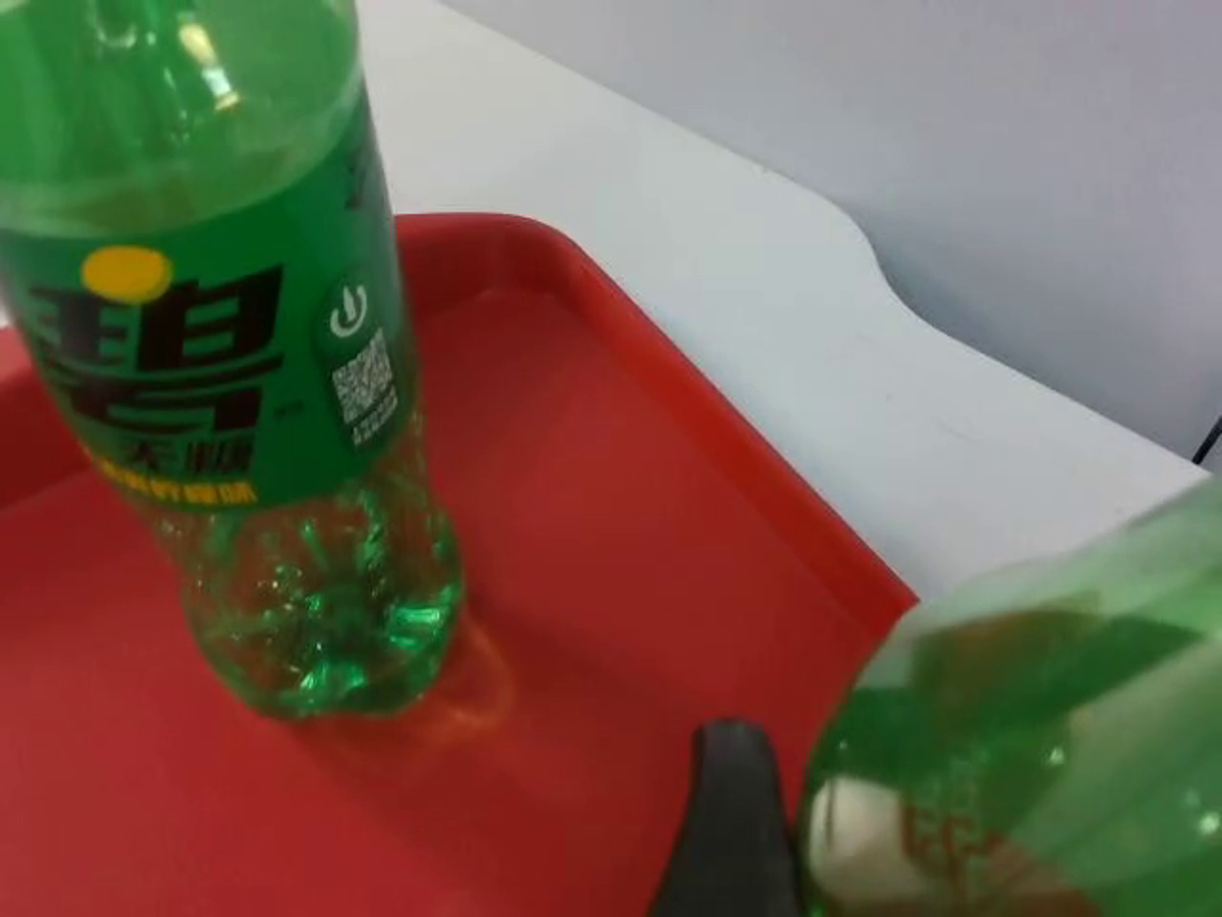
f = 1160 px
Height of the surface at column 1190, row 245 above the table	4 cm
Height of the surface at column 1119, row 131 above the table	6 cm
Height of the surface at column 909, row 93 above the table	5 cm
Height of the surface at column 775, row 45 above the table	4 cm
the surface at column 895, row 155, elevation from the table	2 cm
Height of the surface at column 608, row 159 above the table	0 cm
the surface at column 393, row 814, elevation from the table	0 cm
